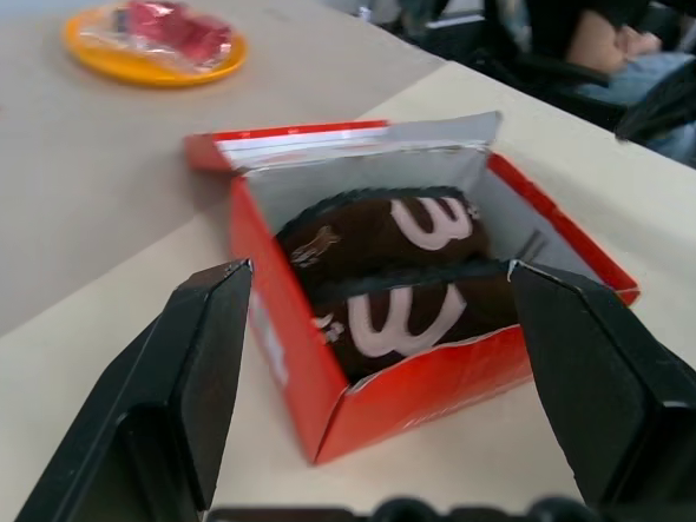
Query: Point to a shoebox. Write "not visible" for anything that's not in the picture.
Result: (310, 358)
